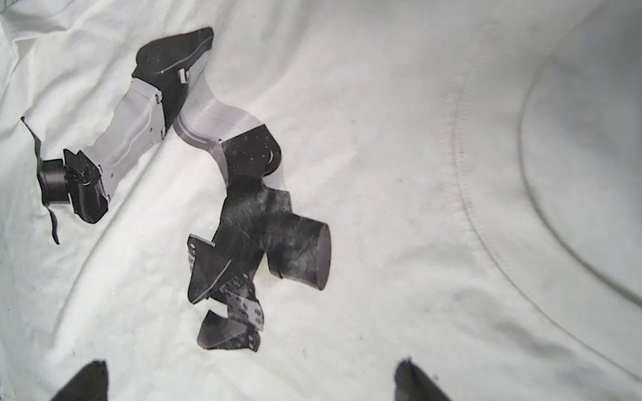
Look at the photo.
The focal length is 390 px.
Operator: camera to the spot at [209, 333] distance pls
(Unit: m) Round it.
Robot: 0.27 metres.
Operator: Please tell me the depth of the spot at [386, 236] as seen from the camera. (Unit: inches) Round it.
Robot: 8 inches.
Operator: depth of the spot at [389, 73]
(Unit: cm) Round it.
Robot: 18 centimetres.
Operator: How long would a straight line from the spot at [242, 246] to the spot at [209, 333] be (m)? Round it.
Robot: 0.07 metres.
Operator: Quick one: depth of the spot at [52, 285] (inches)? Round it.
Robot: 14 inches.
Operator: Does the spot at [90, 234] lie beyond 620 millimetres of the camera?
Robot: No.
